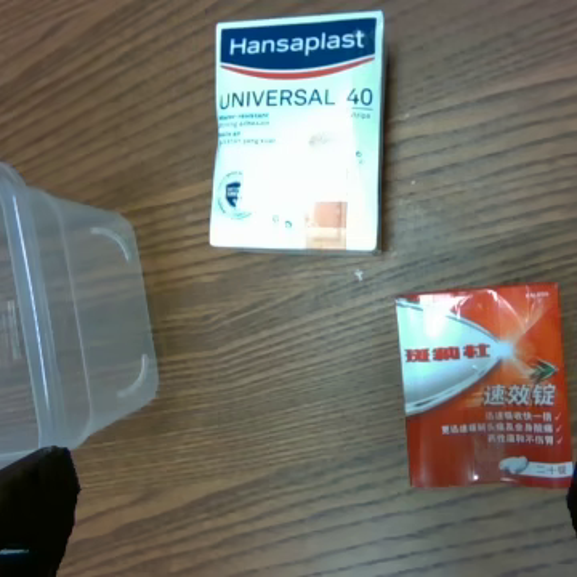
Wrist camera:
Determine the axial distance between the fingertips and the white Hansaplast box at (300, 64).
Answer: 18.3cm
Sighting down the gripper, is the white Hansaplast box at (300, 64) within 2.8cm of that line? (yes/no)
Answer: No
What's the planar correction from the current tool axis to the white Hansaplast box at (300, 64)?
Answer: Left by 0.8cm, up by 6.5cm
